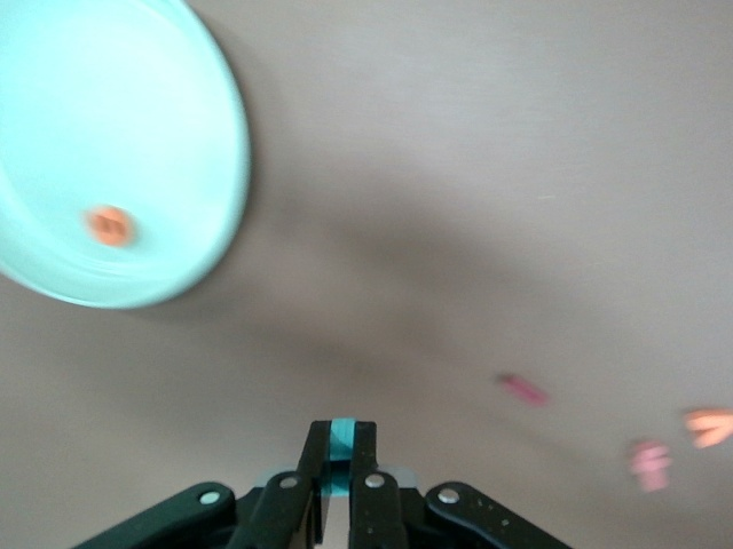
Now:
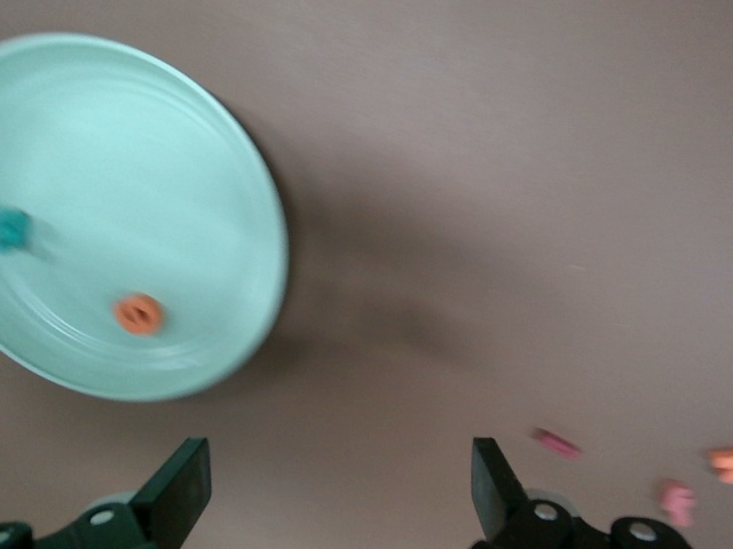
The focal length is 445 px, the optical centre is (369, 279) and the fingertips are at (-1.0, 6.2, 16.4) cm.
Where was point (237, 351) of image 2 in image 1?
[190, 269]
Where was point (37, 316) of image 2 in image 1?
[14, 216]
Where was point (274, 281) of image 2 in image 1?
[226, 215]
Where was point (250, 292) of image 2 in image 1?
[207, 219]
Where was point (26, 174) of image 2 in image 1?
[19, 63]
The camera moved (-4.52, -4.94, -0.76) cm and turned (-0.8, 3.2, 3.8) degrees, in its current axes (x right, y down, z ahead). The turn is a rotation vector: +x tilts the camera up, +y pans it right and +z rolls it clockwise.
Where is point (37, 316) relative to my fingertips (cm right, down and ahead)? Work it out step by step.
Same point in image 1: (14, 216)
Lens distortion: small
Without the rotation = (14, 216) rotated by (0.8, -3.2, -3.8) degrees = (-33, 232)
Disparity in y = 232 - 316 = -84 px
Pixels from centre = 232 - 279 = -47 px
Depth = (focal length * move down - pixels from centre * move ahead) / disparity = (445 * (-4.94) - (-47) * (-0.76)) / (-84) = (-2198.3 - 35.72) / (-84) = -2234.02 / (-84) = 26.6 cm
Right of the camera ≈ -20.1 cm
Down from the camera ≈ 2.2 cm
From the fingertips = (right, down, depth) - fingertips = (-20.1, 2.2, 26.6) - (-1.0, 6.2, 16.4) = (-19.1, -4.0, 10.2) cm
Between the fingers? no
